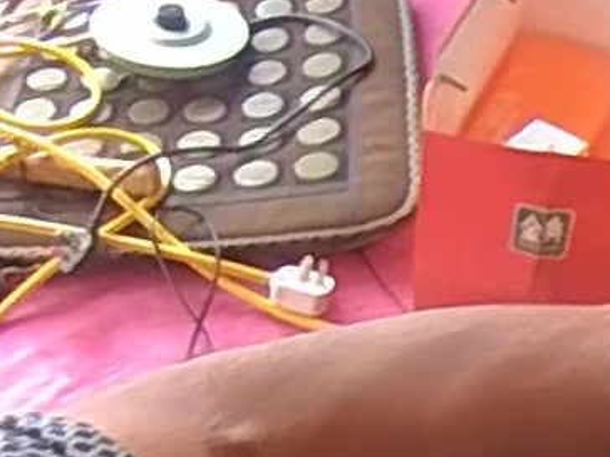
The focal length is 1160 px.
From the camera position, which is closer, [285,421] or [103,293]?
[285,421]

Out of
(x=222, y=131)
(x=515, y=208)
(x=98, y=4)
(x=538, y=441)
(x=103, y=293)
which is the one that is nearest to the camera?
(x=538, y=441)

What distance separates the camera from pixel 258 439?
37.2 centimetres

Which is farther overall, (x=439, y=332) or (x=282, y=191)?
(x=282, y=191)

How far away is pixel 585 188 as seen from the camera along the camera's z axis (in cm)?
76.3

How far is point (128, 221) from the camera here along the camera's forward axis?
963 mm

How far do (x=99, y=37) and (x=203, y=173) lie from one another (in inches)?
9.81

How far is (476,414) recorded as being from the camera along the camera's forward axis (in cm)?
35.9

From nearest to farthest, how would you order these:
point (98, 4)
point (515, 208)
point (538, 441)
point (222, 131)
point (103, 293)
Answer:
point (538, 441) → point (515, 208) → point (103, 293) → point (222, 131) → point (98, 4)

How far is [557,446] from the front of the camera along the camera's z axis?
35.5 centimetres

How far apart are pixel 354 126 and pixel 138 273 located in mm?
238

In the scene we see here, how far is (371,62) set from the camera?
3.655 feet

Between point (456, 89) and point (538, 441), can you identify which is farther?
point (456, 89)

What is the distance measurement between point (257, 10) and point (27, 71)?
24.3cm

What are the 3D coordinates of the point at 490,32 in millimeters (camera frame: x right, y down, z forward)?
(149, -158, 931)

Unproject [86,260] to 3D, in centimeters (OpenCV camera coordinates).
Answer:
(-17.8, 2.6, 95.2)

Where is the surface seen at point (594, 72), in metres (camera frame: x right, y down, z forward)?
(0.238, -0.128, 0.947)

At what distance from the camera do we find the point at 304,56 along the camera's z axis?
1.148 metres

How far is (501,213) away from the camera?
782mm

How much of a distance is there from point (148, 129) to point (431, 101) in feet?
1.130

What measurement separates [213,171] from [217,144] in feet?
0.115

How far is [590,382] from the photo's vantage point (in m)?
0.350

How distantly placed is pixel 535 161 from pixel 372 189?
240 millimetres
